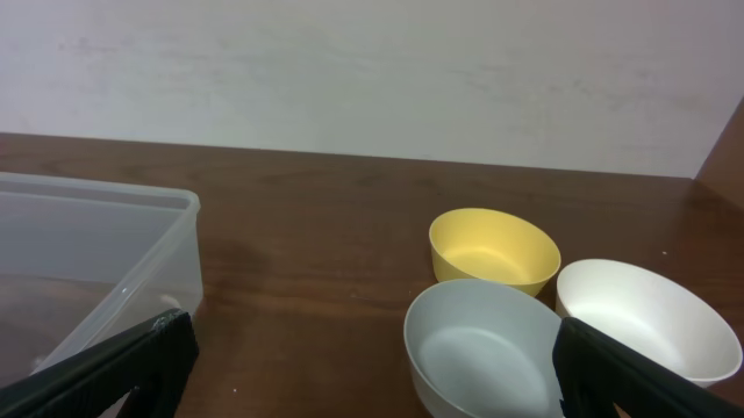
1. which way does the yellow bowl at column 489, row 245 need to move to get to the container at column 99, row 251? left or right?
left
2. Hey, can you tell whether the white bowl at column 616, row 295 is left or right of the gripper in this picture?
right
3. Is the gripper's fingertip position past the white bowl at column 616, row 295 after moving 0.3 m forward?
Yes.
